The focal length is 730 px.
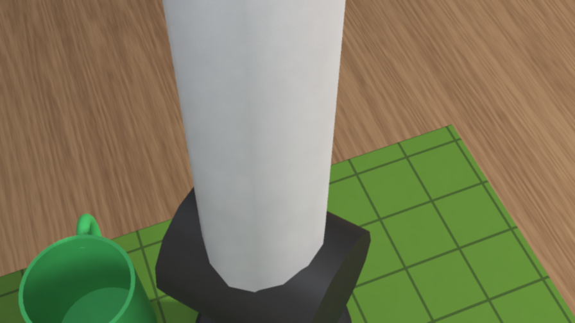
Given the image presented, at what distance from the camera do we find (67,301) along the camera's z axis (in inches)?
23.45

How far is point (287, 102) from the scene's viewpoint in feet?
0.94

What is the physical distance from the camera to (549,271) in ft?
4.99

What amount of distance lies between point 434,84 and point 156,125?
2.249 feet

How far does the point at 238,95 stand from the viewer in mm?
280

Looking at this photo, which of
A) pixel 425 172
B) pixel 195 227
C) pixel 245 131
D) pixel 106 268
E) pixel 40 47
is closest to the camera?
pixel 245 131

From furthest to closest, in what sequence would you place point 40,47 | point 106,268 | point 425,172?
1. point 40,47
2. point 425,172
3. point 106,268

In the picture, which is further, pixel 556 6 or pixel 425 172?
pixel 556 6

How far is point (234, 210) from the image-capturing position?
349mm

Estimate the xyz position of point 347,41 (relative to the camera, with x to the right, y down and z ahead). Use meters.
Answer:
(0.154, -0.308, 1.888)

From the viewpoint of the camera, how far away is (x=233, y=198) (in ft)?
1.12

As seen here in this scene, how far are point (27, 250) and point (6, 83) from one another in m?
0.49

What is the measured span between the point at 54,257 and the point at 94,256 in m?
0.03

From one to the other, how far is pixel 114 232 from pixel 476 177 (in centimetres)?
108.6

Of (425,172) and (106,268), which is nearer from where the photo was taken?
(106,268)

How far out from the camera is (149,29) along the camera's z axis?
1.93 m

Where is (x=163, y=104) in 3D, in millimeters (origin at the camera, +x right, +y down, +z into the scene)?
(-303, -140, 1790)

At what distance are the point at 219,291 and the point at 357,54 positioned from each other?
149.8 centimetres

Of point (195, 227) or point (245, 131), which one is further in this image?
point (195, 227)

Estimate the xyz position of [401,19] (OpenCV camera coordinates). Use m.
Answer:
(0.299, -0.373, 1.928)

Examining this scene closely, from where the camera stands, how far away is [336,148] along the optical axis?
1.71m

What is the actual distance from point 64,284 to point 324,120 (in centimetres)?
34.5

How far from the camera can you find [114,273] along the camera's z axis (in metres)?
0.59
